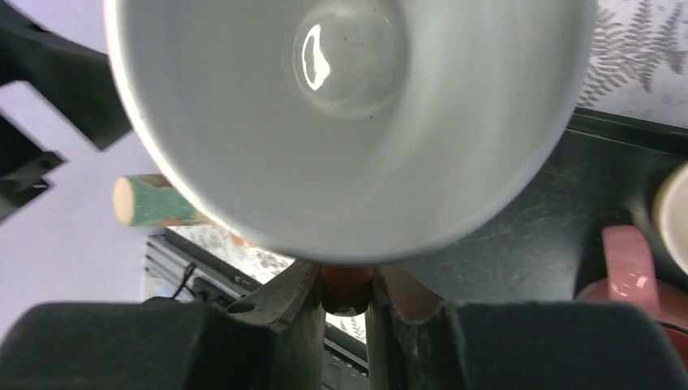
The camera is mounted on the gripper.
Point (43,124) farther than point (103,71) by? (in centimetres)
About 41.4 cm.

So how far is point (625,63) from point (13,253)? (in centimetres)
About 87.3 cm.

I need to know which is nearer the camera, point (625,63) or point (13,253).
Point (625,63).

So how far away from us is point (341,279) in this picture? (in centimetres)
About 11.4 cm.

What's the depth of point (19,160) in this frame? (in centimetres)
About 18.5 cm.

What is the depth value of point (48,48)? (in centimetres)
About 17.0 cm.

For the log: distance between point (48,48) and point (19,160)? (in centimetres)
About 6.2 cm.

